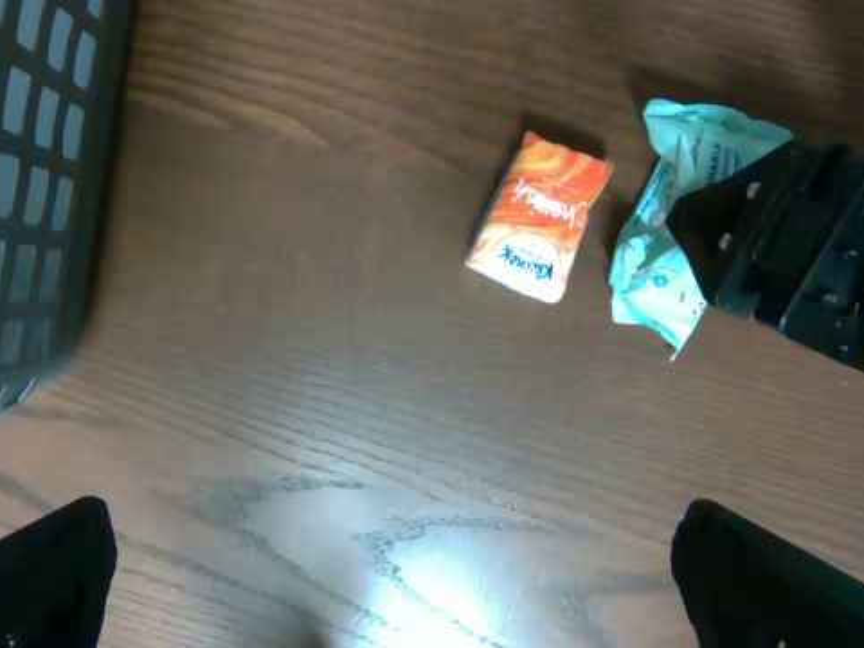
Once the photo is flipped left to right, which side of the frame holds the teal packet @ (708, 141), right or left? Left
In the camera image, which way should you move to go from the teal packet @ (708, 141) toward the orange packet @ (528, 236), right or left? Left
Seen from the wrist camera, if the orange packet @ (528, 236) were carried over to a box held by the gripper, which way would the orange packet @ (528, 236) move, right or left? Left
